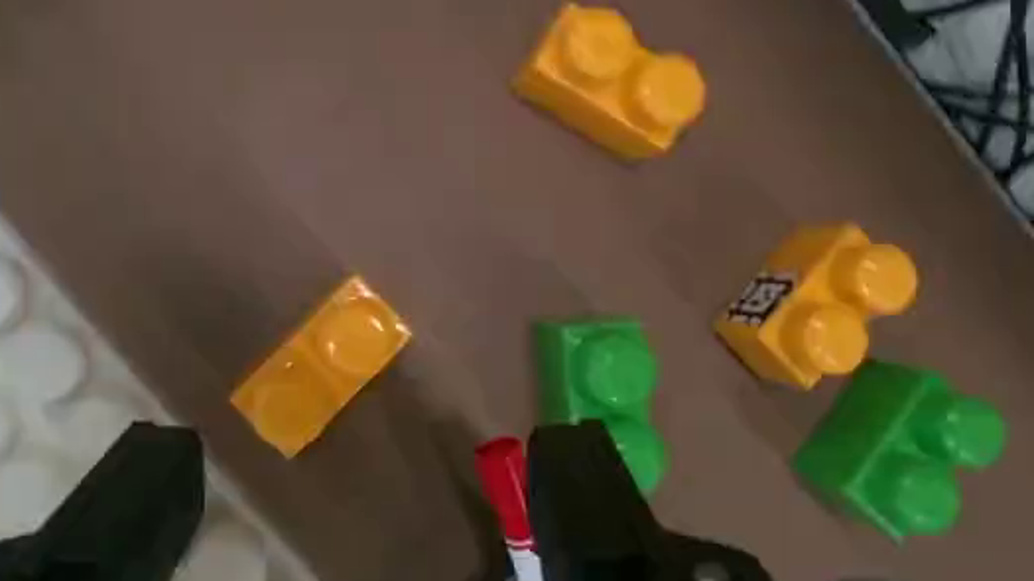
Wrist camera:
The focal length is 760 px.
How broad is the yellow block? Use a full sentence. The physical width of the yellow block comes out to 32 millimetres.
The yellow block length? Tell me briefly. The length of the yellow block is about 60 millimetres.
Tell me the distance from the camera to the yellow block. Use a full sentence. From the viewpoint of this photo, the yellow block is 263 millimetres away.
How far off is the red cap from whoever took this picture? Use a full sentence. The camera sees the red cap at a depth of 257 millimetres.
